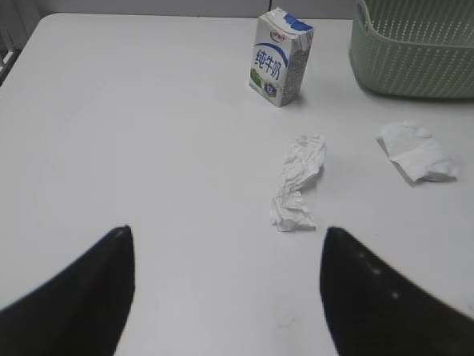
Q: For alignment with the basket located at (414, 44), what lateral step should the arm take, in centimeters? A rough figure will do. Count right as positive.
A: +23
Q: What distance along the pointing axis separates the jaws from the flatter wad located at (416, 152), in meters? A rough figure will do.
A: 0.33
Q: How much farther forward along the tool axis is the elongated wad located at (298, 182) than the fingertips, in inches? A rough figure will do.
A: 11
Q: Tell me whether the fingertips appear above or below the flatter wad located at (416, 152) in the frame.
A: below
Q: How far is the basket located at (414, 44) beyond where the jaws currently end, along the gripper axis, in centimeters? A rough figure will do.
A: 39
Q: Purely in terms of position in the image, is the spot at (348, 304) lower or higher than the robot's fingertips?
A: lower
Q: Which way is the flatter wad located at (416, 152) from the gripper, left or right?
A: right
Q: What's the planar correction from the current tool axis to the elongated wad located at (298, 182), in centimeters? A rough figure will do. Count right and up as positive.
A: [+8, -10]
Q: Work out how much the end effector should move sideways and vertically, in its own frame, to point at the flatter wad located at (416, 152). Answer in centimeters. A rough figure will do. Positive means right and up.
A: [+22, -9]
